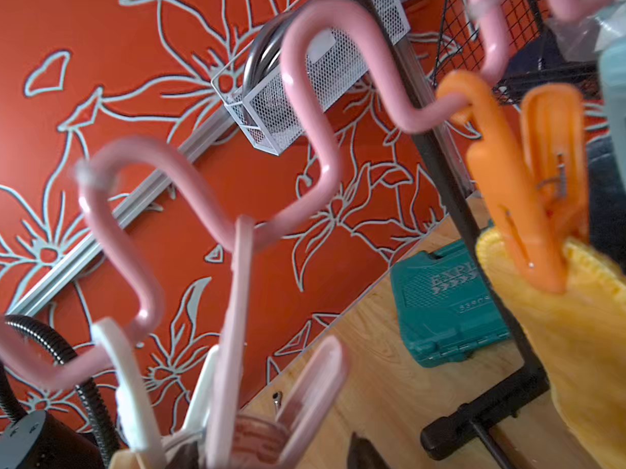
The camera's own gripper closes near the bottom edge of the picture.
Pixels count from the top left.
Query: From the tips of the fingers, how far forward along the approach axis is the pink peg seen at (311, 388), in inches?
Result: 0.6 inches
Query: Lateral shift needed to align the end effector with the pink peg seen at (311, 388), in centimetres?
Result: 1.1 centimetres right
